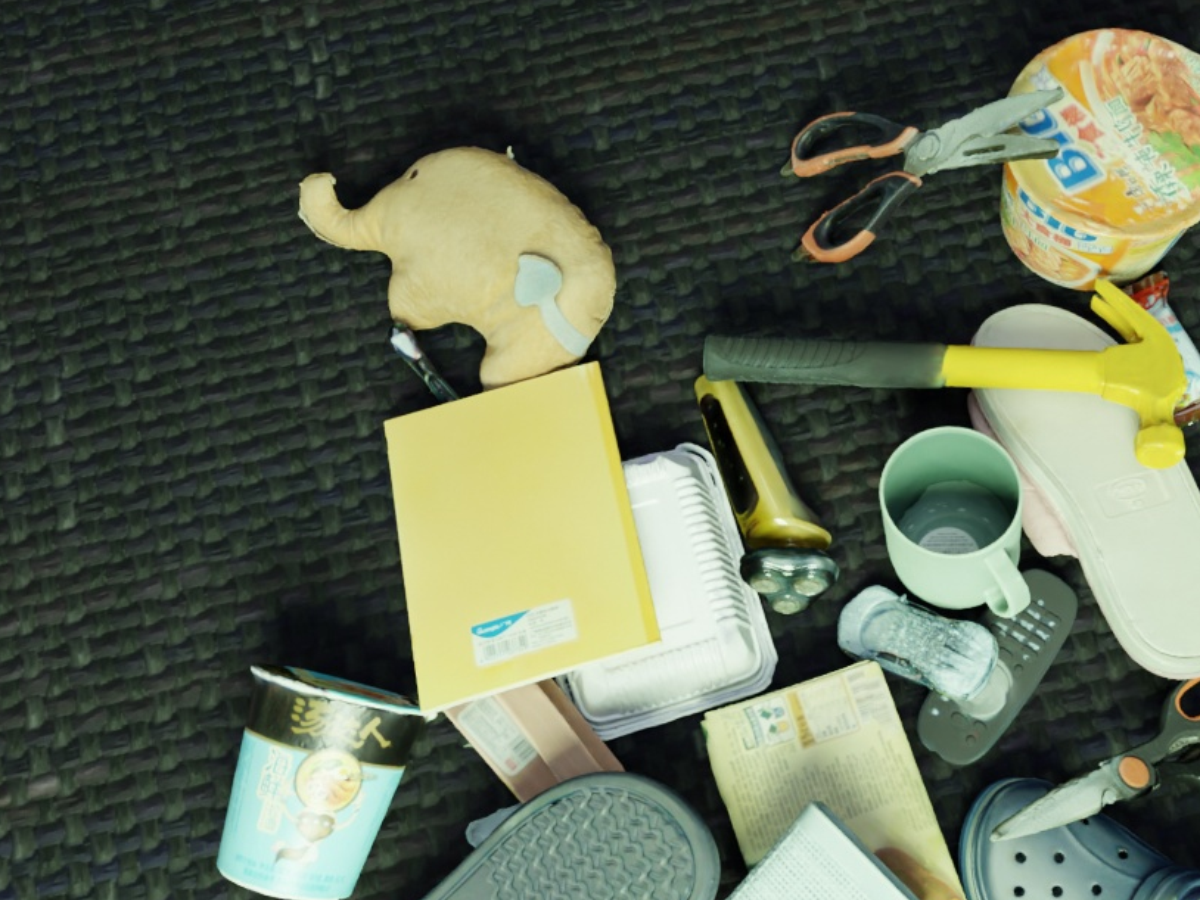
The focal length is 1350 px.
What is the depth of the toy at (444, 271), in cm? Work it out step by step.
Edge pixels: (315, 173), (574, 362)
Real size ~ 21.4 cm
Size in pixels = sqrt((574 - 315)**2 + (362 - 173)**2) = 321 px
Depth = focal length * real size / size in pixels = 1350 * 21.4 / 321 = 90.0 cm
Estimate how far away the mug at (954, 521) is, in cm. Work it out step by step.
Edge pixels: (954, 426), (954, 609)
Real size ~ 11.1 cm
Size in pixels = 609 - 426 = 183 px
Depth = focal length * real size / size in pixels = 1350 * 11.1 / 183 = 81.9 cm
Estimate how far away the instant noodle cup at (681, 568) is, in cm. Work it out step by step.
Edge pixels: (627, 460), (705, 711)
Real size ~ 16.5 cm
Size in pixels = sqrt((705 - 627)**2 + (711 - 460)**2) = 263 px
Depth = focal length * real size / size in pixels = 1350 * 16.5 / 263 = 84.7 cm
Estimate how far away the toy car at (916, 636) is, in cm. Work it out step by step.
Edge pixels: (840, 613), (989, 673)
Real size ~ 9.9 cm
Size in pixels = sqrt((989 - 840)**2 + (673 - 613)**2) = 161 px
Depth = focal length * real size / size in pixels = 1350 * 9.9 / 161 = 83.0 cm
